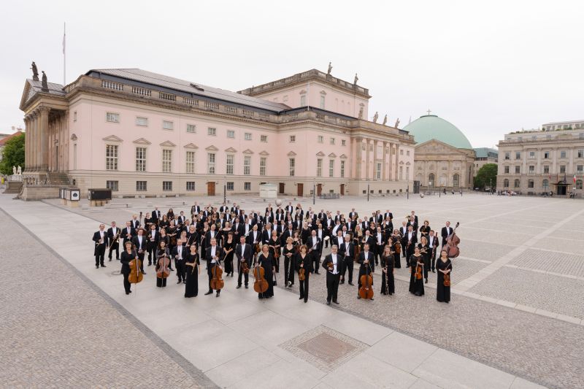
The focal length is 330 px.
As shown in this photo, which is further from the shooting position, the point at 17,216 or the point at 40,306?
the point at 17,216

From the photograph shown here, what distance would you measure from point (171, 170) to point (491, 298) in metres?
42.8

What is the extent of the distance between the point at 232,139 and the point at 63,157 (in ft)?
75.0

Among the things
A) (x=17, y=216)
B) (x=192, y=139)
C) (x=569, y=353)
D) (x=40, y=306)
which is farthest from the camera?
(x=192, y=139)

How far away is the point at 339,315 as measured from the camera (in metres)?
8.74

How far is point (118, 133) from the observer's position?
134 ft

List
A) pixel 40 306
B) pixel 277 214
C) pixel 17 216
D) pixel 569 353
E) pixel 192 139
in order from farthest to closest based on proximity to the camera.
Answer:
pixel 192 139 > pixel 17 216 > pixel 277 214 > pixel 40 306 > pixel 569 353

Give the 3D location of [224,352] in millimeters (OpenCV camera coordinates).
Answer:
(-1367, 3206, 6762)

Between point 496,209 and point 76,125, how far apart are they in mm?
51480

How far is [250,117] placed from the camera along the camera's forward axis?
178ft

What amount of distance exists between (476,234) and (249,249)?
17.3m

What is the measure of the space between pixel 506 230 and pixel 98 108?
42.9 metres

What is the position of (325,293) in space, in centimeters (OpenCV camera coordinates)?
(104, 310, 1042)

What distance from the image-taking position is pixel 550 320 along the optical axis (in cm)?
863

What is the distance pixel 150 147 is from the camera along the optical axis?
1721 inches

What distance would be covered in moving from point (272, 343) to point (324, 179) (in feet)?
168

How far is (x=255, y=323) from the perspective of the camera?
815cm

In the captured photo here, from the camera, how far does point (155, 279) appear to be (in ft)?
37.8

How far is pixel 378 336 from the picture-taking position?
24.9 ft

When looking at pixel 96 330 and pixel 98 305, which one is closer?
pixel 96 330

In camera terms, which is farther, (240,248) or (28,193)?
(28,193)

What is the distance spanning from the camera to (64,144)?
4444 cm

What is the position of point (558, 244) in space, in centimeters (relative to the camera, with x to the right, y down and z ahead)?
(1515, 286, 1897)
